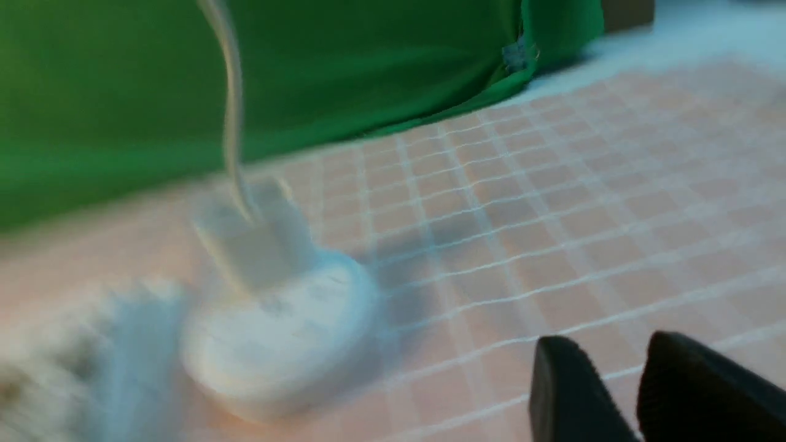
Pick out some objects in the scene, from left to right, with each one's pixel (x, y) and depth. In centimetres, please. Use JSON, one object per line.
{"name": "green cloth", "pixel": [101, 100], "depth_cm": 61.4}
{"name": "white round power strip", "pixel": [279, 353], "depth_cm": 34.8}
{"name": "white power adapter", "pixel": [293, 318], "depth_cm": 36.9}

